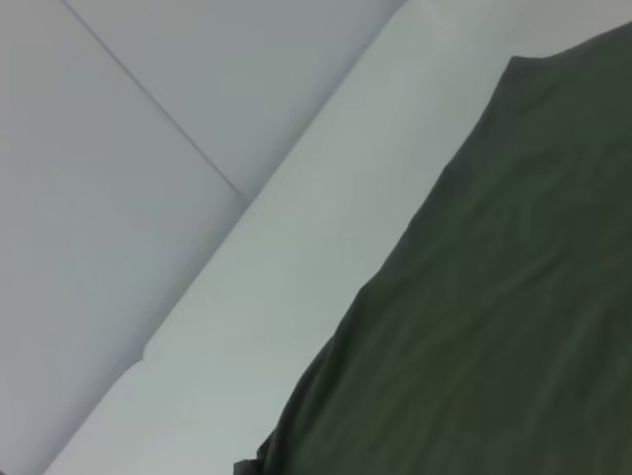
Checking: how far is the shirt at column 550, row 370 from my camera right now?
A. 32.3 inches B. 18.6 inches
B.
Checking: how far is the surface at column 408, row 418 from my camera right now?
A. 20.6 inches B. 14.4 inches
A.
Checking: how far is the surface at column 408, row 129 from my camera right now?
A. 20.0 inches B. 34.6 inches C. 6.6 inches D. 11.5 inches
B.
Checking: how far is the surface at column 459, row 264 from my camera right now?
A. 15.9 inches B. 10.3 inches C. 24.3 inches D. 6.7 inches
C.
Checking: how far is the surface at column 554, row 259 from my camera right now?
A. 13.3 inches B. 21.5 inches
B.
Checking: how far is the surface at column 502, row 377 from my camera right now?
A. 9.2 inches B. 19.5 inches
B.
